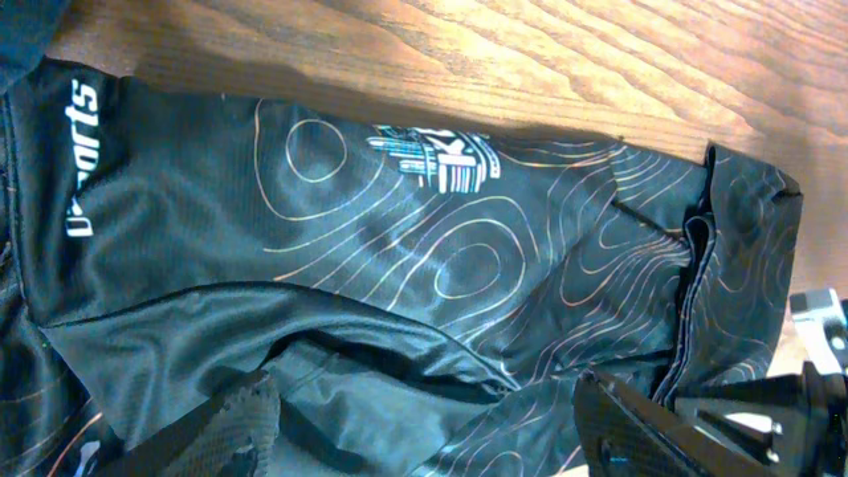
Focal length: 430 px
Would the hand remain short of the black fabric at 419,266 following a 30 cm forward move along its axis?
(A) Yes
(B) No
(B)
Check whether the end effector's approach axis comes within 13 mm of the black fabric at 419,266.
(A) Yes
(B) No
(B)
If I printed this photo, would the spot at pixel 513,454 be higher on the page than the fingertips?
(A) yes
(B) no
(B)
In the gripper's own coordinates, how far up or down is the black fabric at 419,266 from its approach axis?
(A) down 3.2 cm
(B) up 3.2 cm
(A)
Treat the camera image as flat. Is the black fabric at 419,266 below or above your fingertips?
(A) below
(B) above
(B)
